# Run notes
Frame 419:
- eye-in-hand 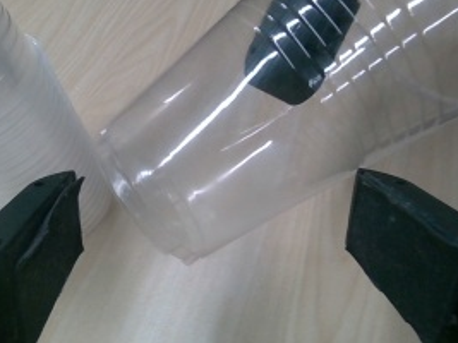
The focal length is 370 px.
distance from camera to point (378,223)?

9.3 cm

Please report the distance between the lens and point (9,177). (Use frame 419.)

14.8 cm

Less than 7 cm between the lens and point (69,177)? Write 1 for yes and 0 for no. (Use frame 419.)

0

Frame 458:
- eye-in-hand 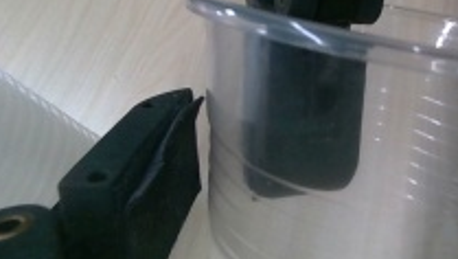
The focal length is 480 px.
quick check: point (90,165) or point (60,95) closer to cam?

Point (90,165)

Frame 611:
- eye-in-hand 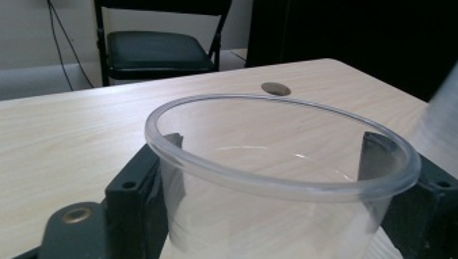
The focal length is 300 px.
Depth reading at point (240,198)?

6.0 cm

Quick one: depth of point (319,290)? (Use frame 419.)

17.9 cm

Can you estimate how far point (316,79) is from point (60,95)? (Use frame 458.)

28.1 cm

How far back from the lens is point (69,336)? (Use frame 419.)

17.0 cm

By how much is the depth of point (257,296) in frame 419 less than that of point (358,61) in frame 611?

96.5 cm

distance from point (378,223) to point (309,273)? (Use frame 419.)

9.9 cm

